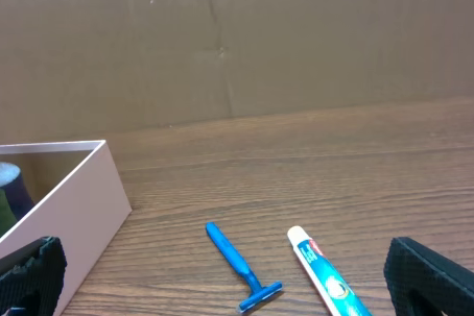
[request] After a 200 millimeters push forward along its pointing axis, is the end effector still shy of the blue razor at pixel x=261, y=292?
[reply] nope
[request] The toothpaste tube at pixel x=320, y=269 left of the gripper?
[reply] nope
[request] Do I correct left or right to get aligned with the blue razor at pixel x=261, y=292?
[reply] Relative to the end effector, the blue razor at pixel x=261, y=292 falls on the right.
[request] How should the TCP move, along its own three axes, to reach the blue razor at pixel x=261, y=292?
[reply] The TCP reaches the blue razor at pixel x=261, y=292 after a tool-frame translation of 34 millimeters right, 168 millimeters down and 130 millimeters forward.
